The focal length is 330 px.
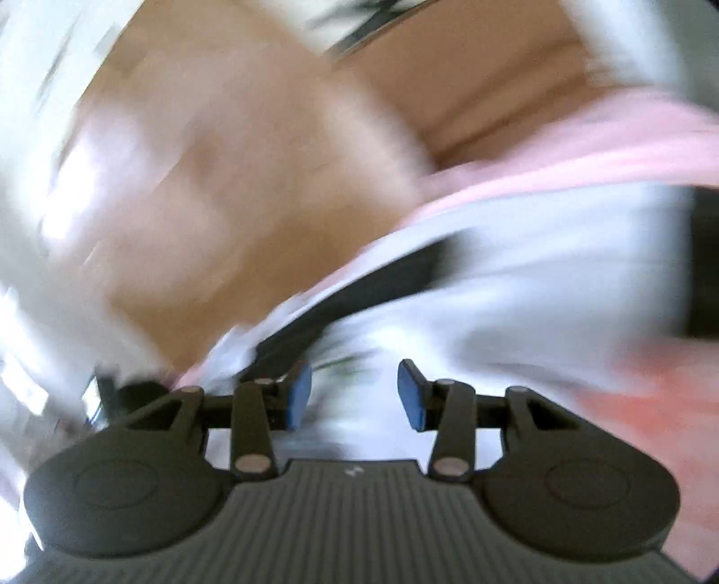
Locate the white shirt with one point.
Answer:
(516,292)

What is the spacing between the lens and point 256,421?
71 millimetres

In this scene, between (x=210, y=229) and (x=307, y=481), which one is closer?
(x=307, y=481)

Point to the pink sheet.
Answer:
[584, 148]

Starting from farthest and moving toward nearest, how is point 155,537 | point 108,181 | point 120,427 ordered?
point 108,181
point 120,427
point 155,537

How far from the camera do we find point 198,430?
0.228 feet

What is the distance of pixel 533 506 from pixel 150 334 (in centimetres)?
67.9

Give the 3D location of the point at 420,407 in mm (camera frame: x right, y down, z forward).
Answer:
(21, 37, 94)

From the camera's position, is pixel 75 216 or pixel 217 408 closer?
pixel 217 408

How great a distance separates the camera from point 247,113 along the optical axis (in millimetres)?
368

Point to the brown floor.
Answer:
(224,179)

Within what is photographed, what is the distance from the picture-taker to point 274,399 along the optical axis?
9.1 cm

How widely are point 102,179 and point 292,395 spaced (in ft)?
1.736

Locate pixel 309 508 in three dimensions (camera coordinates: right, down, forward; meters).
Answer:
(-0.007, 0.036, 0.044)

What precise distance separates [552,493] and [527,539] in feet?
0.041

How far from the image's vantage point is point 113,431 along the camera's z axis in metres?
0.055

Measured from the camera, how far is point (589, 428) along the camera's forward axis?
0.188ft

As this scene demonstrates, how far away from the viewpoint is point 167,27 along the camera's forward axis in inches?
11.42

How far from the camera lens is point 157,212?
1.439ft
